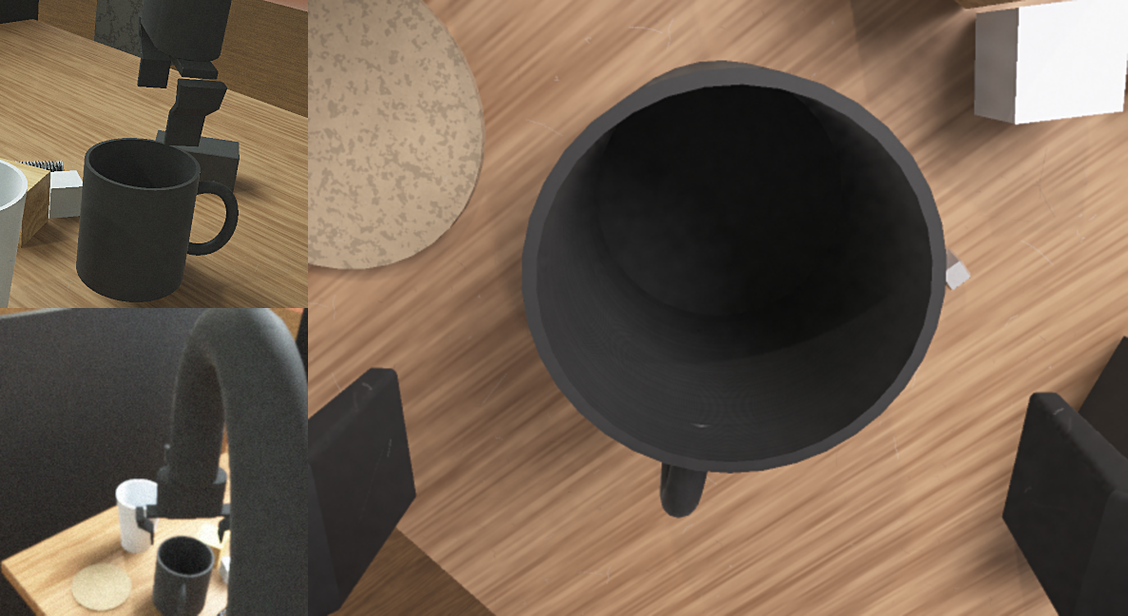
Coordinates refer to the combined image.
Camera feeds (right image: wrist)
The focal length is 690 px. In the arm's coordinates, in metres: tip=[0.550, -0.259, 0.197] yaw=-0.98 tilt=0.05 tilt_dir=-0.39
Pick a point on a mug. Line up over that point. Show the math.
Mug: pixel (732, 272)
Going straight down, the gripper lands at: (702, 231)
Error right in the image ≈ 0.011 m
Error up in the image ≈ -0.014 m
Image right, in the arm's axes = (cos(yaw), sin(yaw)) = (cos(-0.98), sin(-0.98)) = (0.557, -0.830)
Image up, in the arm's axes = (-sin(yaw), cos(yaw)) = (0.830, 0.557)
Move = error right · image right + error up · image up = 0.011 · (0.557, -0.830) + (-0.014) · (0.830, 0.557) = (-0.005, -0.017) m
Goal = tip + move = (0.550, -0.259) + (-0.005, -0.017) = (0.545, -0.276) m
Length of the move = √((-0.005)² + (-0.017)²) = 0.018 m
Lined up already (within 0.02 m)? 0.018 < 0.02, so yes
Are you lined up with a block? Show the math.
Block: pixel (1051, 60)
Going straight down, the gripper lands at: (702, 231)
Error right in the image ≈ 0.096 m
Error up in the image ≈ 0.059 m
Image right, in the arm's axes = (cos(yaw), sin(yaw)) = (cos(-0.98), sin(-0.98)) = (0.557, -0.830)
Image up, in the arm's axes = (-sin(yaw), cos(yaw)) = (0.830, 0.557)
Move = error right · image right + error up · image up = 0.096 · (0.557, -0.830) + 0.059 · (0.830, 0.557) = (0.102, -0.047) m
Goal = tip + move = (0.550, -0.259) + (0.102, -0.047) = (0.652, -0.306) m
Length of the move = √(0.102² + (-0.047)²) = 0.112 m
Lined up (within 0.02 m)? 0.112 ≥ 0.02, so no
